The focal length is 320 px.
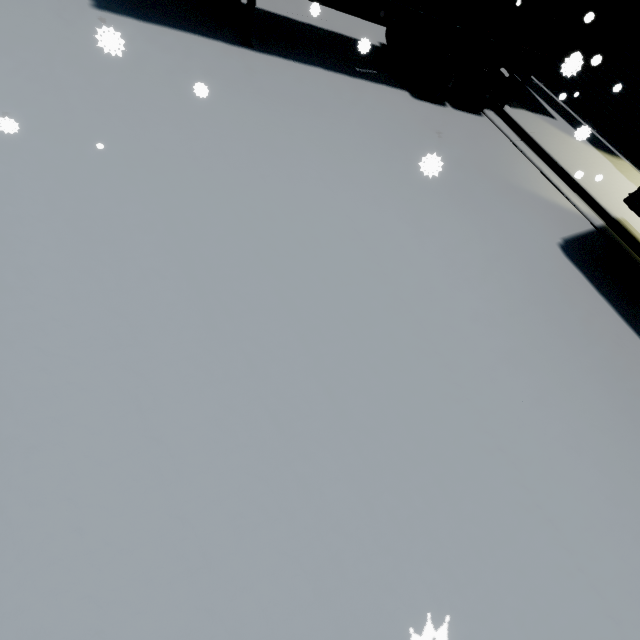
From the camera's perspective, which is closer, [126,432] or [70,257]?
[126,432]

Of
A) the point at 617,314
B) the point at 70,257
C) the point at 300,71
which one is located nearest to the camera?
the point at 70,257

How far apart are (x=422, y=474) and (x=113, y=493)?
108 inches

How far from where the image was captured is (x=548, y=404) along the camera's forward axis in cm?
427

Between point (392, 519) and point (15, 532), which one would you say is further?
point (392, 519)

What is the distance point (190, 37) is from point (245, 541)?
8.00 metres

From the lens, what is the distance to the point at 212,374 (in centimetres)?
309

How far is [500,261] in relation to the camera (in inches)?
219

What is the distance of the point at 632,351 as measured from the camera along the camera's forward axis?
5.50 meters

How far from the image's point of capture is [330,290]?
159 inches

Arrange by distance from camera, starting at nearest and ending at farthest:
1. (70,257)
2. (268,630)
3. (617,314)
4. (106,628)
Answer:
(106,628)
(268,630)
(70,257)
(617,314)

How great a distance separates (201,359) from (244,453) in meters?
0.98

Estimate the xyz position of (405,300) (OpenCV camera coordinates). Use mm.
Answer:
(1167, -266, 4367)

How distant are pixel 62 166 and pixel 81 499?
360 centimetres

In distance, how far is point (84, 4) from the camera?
5406 mm

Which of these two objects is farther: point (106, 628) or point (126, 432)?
point (126, 432)

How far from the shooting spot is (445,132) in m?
7.43

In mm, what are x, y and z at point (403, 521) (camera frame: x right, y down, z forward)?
(778, 1878, 2982)

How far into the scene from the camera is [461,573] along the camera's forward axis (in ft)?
9.55

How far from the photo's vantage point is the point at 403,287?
4480 mm

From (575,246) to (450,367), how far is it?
16.5 ft

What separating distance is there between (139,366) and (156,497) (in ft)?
3.65

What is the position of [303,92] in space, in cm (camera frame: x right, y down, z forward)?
(-32, -447, 628)
